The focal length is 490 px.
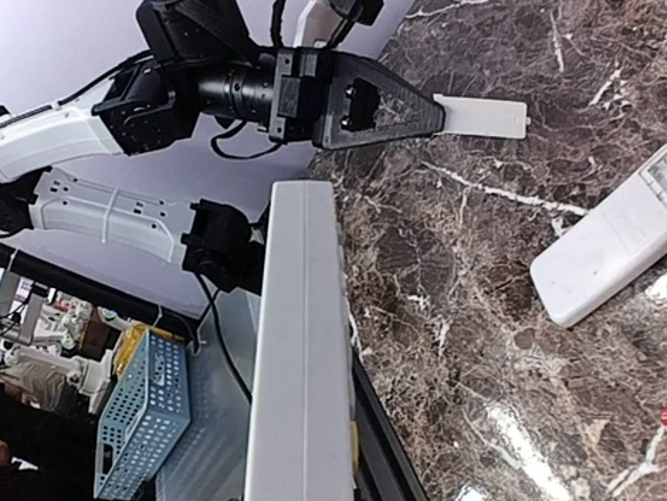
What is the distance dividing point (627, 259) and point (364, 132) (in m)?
0.18

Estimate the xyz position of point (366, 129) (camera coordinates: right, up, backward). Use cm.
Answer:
(2.2, 7.9, -31.2)

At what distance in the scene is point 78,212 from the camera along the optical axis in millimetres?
494

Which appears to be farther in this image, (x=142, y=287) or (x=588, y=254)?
(x=142, y=287)

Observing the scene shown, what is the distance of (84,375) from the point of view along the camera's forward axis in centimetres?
124.0

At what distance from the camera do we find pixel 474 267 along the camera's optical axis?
377 millimetres

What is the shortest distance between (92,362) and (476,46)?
1.30 metres

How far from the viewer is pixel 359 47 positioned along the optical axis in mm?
699

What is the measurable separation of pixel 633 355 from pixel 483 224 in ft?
0.57

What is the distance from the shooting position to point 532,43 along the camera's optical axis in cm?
41.3

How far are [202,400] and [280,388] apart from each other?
67.4cm

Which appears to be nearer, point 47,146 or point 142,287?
point 47,146

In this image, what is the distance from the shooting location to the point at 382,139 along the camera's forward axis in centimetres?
31.3

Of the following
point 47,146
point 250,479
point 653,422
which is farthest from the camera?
point 47,146

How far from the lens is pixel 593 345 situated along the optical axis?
10.43 inches

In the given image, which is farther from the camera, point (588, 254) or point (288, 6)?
point (288, 6)

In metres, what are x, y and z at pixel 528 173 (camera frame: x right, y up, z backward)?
(0.156, 0.062, -0.365)

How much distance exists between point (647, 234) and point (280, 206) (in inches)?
8.82

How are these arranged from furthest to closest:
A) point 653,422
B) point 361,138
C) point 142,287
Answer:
point 142,287
point 361,138
point 653,422

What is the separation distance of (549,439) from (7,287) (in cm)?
93.8

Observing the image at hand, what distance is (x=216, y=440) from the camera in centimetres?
61.6

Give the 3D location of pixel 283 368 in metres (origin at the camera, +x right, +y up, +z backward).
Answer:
(-0.010, -0.024, -0.096)

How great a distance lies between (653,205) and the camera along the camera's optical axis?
0.808 ft
